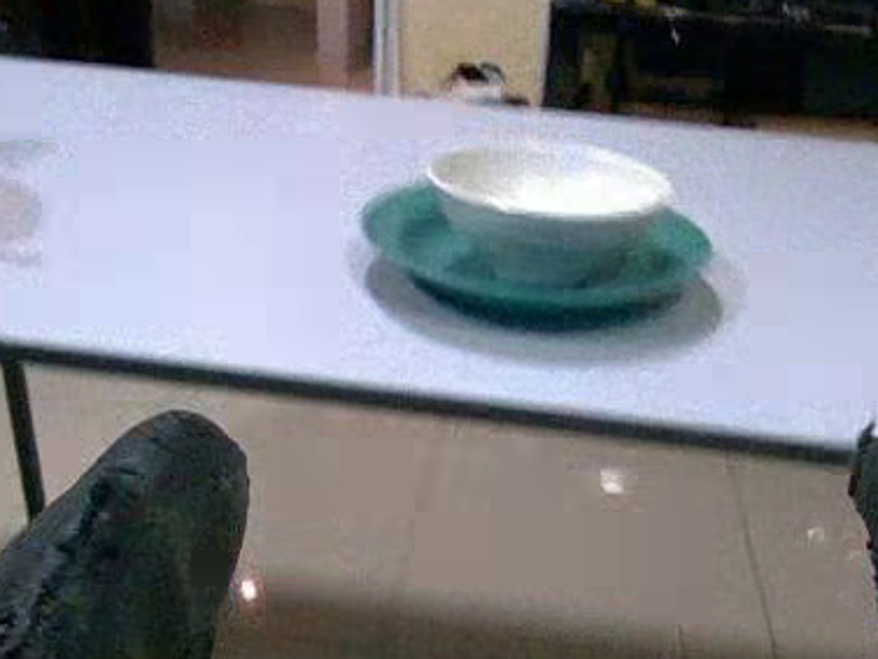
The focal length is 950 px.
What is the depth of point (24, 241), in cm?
61.3
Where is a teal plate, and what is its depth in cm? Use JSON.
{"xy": [408, 227], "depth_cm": 60.2}
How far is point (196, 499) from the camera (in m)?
0.089
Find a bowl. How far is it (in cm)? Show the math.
Location: (553, 215)
Edge pixels: (445, 215), (657, 215)
Apparent size = 657 - 445 = 212 px
True size: about 12.4 cm
Depth = focal length * true size / apparent size = 950 * 12.4 / 212 = 55.6 cm
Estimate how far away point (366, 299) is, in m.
0.552
